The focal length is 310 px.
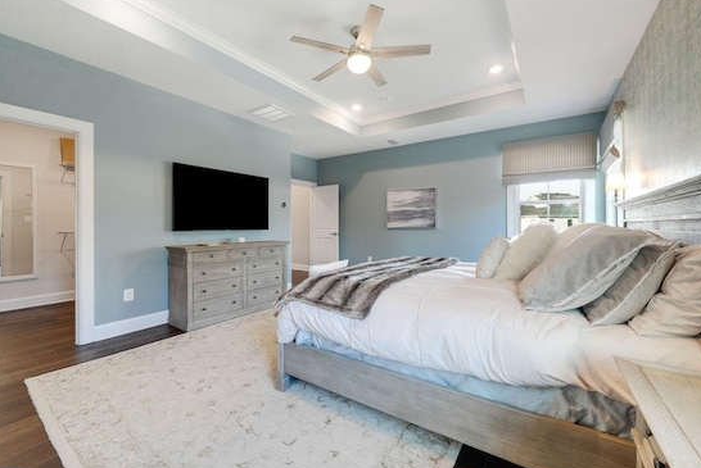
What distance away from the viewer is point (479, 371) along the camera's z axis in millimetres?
1349

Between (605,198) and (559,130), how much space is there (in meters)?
1.06

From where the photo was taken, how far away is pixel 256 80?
320 centimetres

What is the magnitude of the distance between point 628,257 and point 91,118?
4.04 metres

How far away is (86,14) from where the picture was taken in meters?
2.08

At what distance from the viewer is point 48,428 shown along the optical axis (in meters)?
1.71

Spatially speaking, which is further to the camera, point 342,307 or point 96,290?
point 96,290

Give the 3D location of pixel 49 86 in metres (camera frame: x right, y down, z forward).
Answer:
(-2.58, -1.27, 2.58)

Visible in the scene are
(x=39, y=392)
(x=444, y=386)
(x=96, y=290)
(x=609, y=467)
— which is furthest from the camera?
(x=96, y=290)

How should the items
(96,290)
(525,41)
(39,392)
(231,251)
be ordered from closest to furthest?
(39,392), (525,41), (96,290), (231,251)

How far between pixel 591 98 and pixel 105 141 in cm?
518

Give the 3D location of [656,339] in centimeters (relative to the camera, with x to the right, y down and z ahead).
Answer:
(107, 36, 111)

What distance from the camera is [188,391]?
81.4 inches

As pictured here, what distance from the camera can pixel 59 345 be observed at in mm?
2807

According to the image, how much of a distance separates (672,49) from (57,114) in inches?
179

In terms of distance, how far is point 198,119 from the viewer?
3662mm

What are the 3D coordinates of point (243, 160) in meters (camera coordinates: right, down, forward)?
(-1.48, -1.02, 4.22)

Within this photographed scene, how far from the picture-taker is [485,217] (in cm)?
475

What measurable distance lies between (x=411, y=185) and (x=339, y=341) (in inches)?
161

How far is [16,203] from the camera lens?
4180 millimetres

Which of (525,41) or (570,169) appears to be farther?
(570,169)

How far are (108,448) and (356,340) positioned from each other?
52.5 inches

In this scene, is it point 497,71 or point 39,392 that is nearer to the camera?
point 39,392
